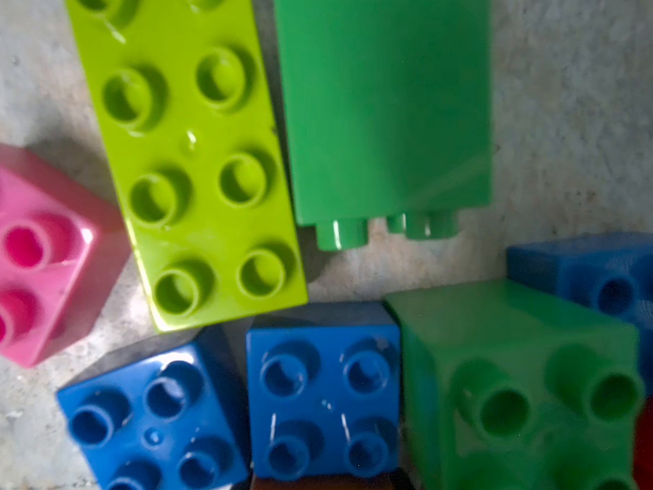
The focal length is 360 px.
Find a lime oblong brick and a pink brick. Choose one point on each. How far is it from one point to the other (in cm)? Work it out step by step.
Lime oblong brick: at (164, 23), depth ≈ 5.9 cm
Pink brick: at (7, 254), depth ≈ 6.1 cm
Difference in the image plane ≈ 4.5 cm
Depth difference = 6.1 - 5.9 = 0.2 cm
Straight-line distance = √(difference in the image plane² + depth difference²) = √(4.5² + 0.2²) = 4.5 cm
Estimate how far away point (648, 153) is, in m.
0.085
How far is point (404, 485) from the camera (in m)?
0.085
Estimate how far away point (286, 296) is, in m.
0.069
